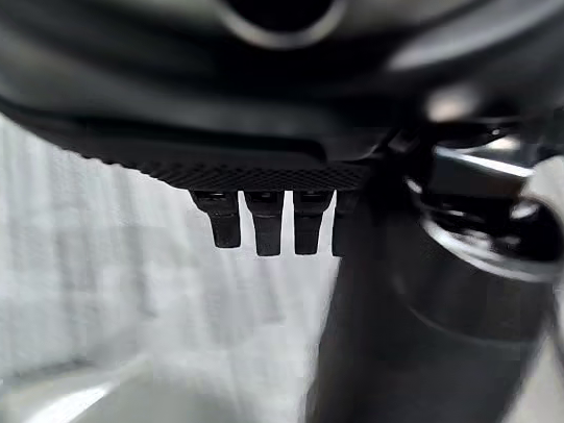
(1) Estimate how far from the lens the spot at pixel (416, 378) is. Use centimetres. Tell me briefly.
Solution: It's roughly 7.2 centimeters from the lens.
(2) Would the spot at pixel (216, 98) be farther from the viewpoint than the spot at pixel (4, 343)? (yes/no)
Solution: No.
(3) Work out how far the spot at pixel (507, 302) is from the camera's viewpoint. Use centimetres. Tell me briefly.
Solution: Roughly 5.9 centimeters from the viewpoint.
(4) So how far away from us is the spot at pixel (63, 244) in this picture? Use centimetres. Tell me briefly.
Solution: About 68.4 centimeters.
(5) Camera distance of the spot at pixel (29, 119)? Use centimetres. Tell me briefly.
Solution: 6.0 centimeters, roughly.
